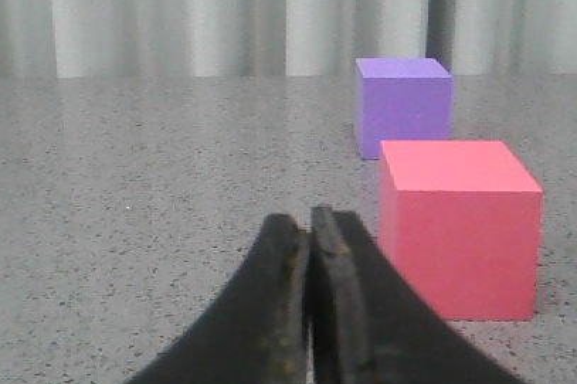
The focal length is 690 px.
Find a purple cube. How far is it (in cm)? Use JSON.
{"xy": [401, 92], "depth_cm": 47.5}
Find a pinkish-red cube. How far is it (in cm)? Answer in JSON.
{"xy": [458, 201], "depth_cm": 28.6}
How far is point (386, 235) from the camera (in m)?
0.318
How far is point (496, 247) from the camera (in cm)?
29.1
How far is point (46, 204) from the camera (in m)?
0.415
